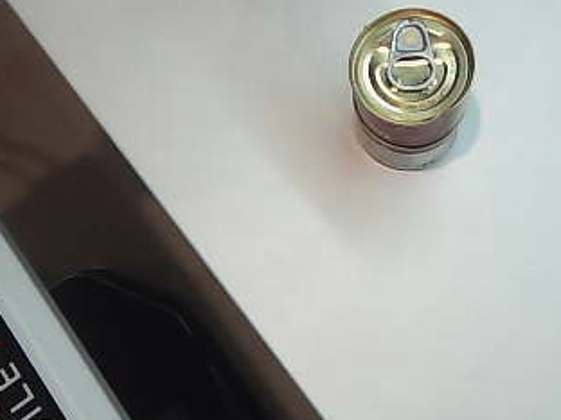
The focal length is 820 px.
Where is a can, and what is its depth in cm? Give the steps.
Location: (410, 63)
Edges: (351, 88), (470, 88)
Apparent size = 470 - 351 = 119 px
Actual size ~ 5.1 cm
Depth = focal length * actual size / apparent size = 820 * 5.1 / 119 = 35.1 cm
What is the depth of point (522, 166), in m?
0.411
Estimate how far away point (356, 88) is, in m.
0.359
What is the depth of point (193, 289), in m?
1.178
